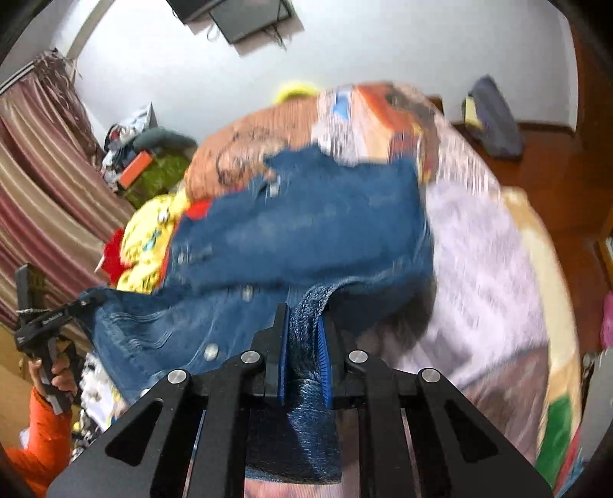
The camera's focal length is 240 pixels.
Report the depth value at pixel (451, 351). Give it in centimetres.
Depth: 17.3 centimetres.
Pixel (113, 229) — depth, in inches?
57.5 inches, roughly.
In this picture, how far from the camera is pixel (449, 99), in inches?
Its depth is about 38.6 inches.
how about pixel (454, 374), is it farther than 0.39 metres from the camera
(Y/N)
N
